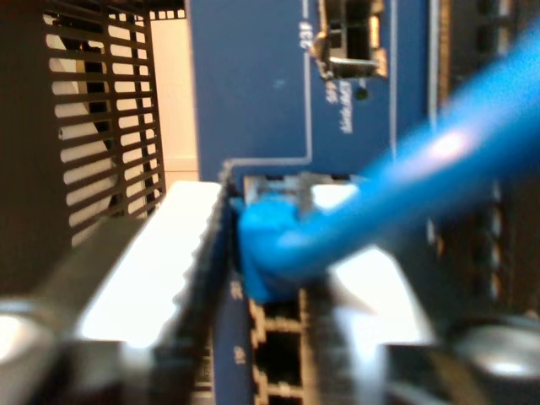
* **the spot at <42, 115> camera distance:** 32.5 cm
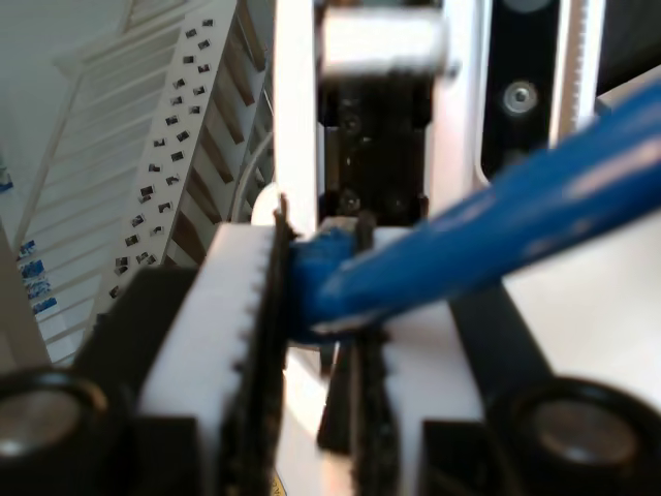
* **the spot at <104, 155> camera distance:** 345.5 cm
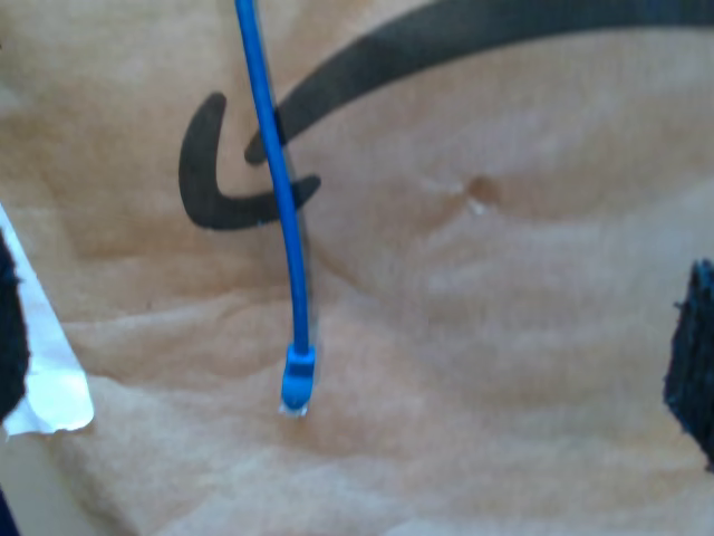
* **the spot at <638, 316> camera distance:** 27.8 cm
